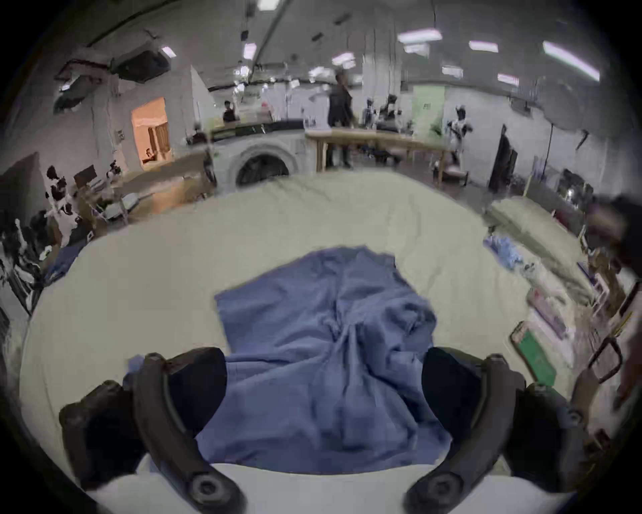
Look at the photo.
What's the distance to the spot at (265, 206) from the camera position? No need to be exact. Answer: about 22in
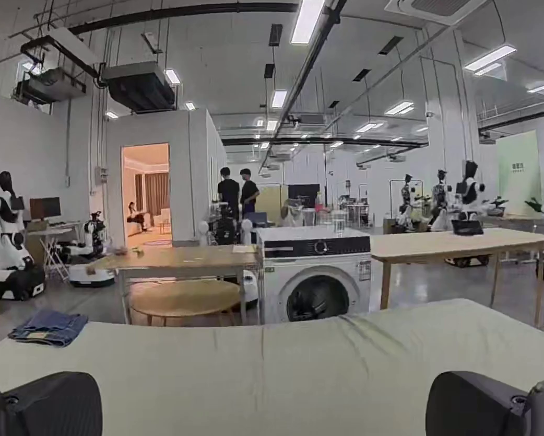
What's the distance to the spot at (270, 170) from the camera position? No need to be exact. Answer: about 309in
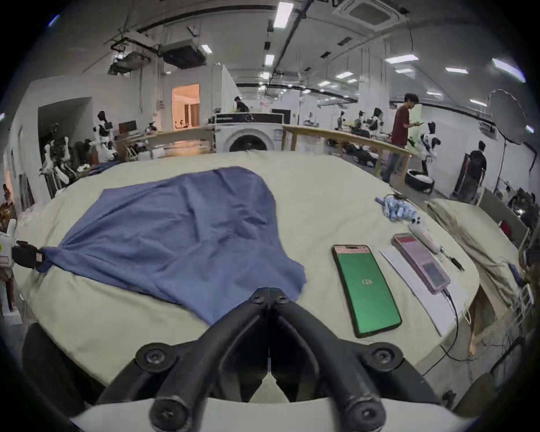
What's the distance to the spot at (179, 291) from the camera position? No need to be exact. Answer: about 7in
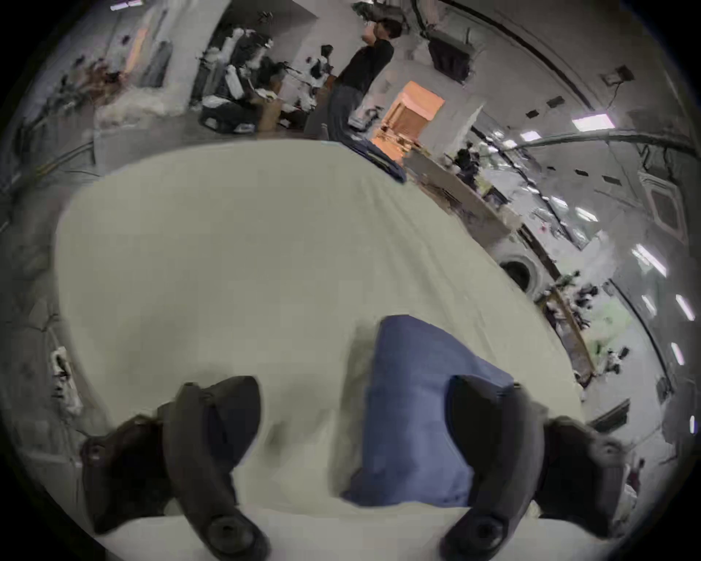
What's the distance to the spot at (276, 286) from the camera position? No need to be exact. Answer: about 7in
